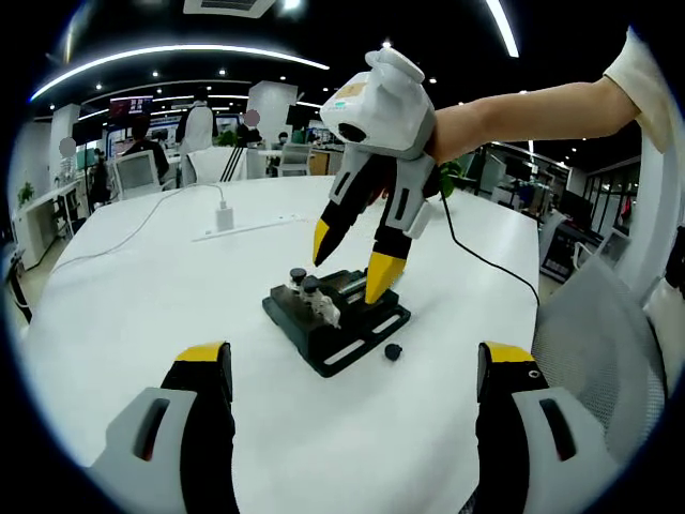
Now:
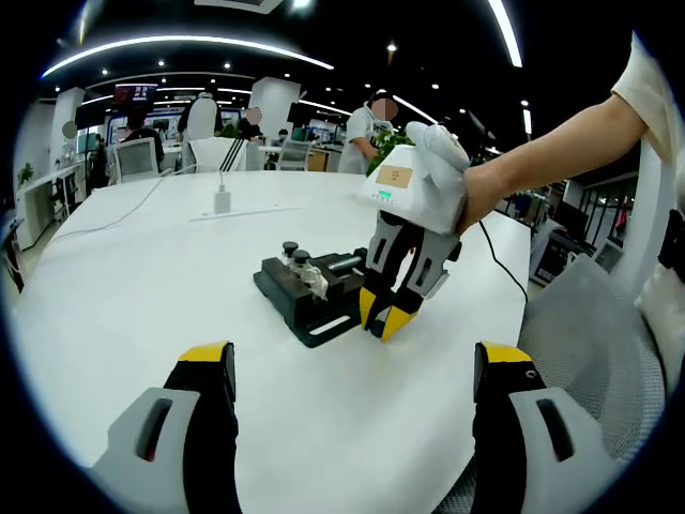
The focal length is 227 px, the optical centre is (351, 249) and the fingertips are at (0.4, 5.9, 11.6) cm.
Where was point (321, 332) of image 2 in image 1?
[336, 361]
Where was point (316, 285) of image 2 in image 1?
[328, 314]
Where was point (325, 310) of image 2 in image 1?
[339, 338]
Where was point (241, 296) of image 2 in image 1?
[250, 322]
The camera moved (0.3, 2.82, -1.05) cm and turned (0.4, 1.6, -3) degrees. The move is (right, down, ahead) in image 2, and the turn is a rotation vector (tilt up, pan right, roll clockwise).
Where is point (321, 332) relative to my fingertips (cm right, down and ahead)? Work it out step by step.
In image 1: (336, 361)
Lens distortion: too large to triangulate
Estimated depth ≈ 22.5 cm
Right of the camera ≈ -3.1 cm
Down from the camera ≈ 8.7 cm
Offset = (right, down, depth) - fingertips = (-3.1, 8.7, 22.5) - (0.4, 5.9, 11.6) = (-3.5, 2.8, 10.9) cm
Between the fingers? no
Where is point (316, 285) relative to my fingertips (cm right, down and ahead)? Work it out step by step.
In image 1: (328, 314)
Lens distortion: too large to triangulate
Estimated depth ≈ 23.2 cm
Right of the camera = (x - centre x) × depth / focal length = (316 - 351) × 23.2 / 227 = -3.6 cm
Down from the camera = (y - centre y) × depth / focal length = (285 - 249) × 23.2 / 227 = 3.7 cm
Offset = (right, down, depth) - fingertips = (-3.6, 3.7, 23.2) - (0.4, 5.9, 11.6) = (-4.0, -2.2, 11.6) cm
Between the fingers? no
